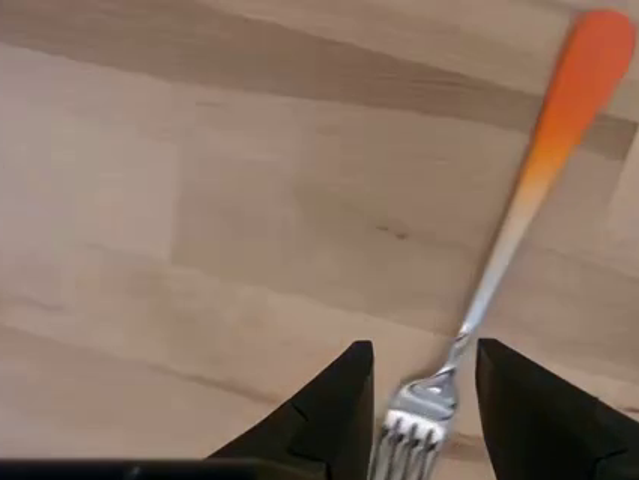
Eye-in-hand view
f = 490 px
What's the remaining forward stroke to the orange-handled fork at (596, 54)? The orange-handled fork at (596, 54) is 0.075 m ahead.
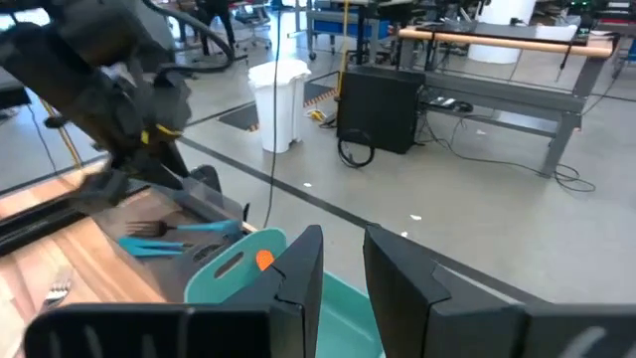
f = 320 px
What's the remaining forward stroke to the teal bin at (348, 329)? The teal bin at (348, 329) is 0.195 m ahead.
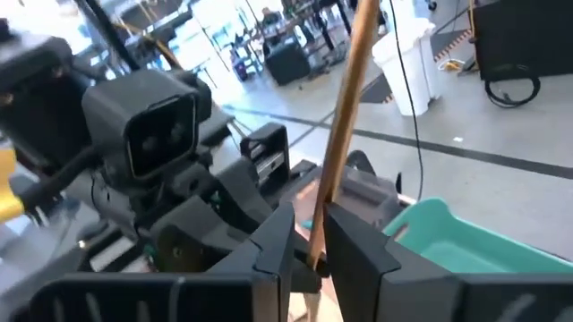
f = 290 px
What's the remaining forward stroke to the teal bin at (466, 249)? The teal bin at (466, 249) is 0.219 m ahead.
